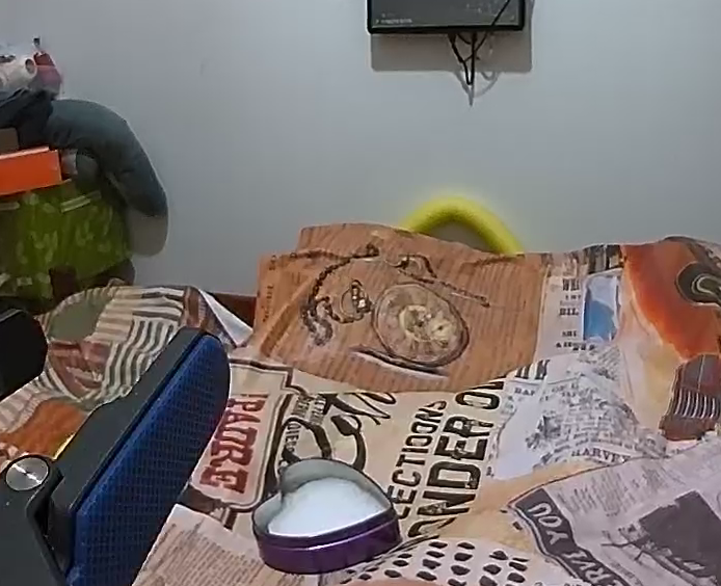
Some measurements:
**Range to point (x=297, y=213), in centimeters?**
Close to 181.2 centimeters.

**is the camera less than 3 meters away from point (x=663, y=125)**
yes

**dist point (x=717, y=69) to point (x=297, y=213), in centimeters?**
The distance is about 119.9 centimeters.

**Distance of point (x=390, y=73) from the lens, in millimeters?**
That's 1591 millimeters.

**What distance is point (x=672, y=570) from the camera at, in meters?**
Close to 0.346 meters.

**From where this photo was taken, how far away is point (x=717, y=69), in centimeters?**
Maybe 133.5 centimeters.

